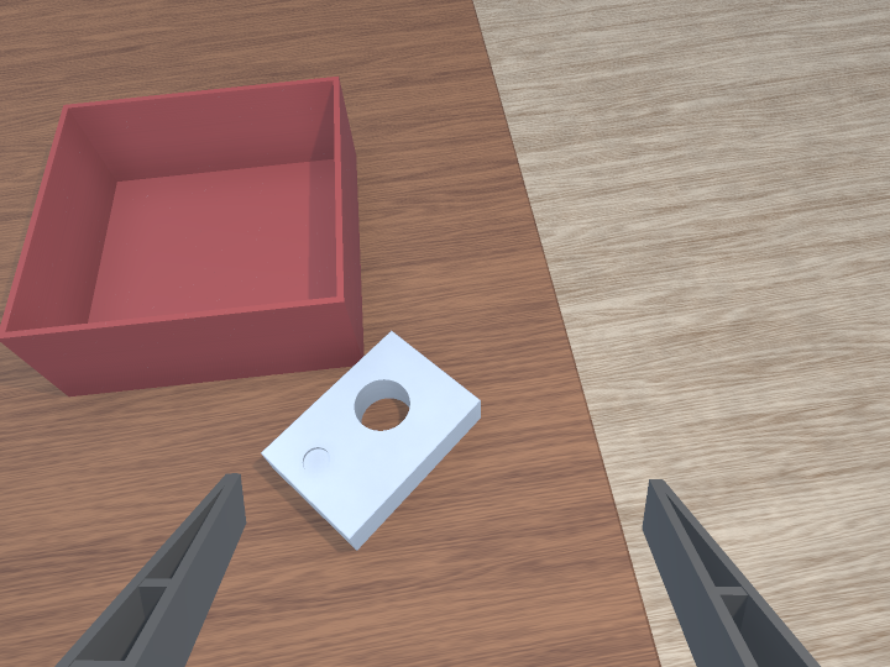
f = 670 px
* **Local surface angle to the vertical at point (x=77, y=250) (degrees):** 0
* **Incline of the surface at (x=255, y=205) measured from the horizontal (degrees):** 0
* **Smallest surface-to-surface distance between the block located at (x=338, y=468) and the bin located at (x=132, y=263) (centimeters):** 1
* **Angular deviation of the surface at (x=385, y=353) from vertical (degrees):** 90
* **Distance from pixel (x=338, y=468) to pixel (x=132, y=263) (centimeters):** 28
